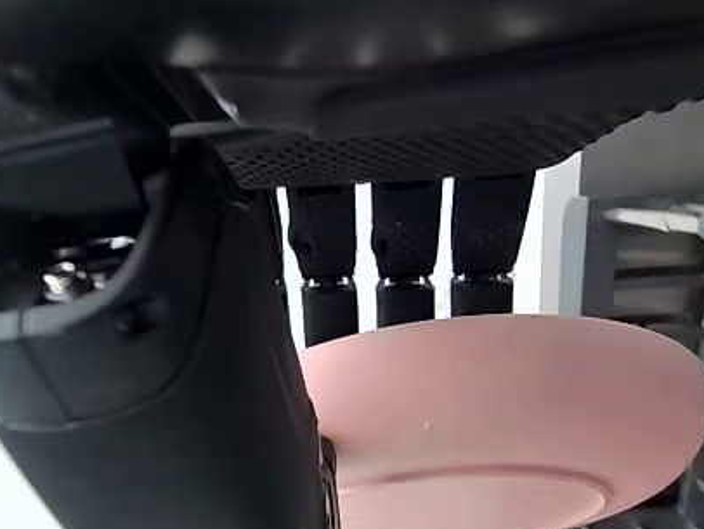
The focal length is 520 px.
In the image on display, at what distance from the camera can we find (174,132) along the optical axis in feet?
0.179

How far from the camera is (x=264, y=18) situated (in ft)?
0.154

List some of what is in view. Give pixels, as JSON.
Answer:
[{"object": "plate", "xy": [514, 418]}]

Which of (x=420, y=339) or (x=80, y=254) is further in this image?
(x=420, y=339)

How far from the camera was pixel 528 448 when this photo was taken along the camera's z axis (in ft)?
0.470

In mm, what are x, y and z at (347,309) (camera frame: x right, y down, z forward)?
(-1, 13, 144)

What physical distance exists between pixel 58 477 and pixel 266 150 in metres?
0.052

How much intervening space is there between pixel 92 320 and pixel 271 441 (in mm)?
30

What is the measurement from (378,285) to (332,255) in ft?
0.062

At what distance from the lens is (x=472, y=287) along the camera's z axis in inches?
5.61

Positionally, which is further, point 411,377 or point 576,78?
point 411,377

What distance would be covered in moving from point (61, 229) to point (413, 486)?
0.130m

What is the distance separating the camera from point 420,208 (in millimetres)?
128

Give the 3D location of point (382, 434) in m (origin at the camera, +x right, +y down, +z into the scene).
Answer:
(0.008, 0.045, 0.133)

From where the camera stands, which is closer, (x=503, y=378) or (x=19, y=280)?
(x=19, y=280)

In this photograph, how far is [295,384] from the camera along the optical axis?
7.4 cm

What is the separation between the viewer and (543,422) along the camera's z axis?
0.472 ft

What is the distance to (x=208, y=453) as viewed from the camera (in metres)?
0.059
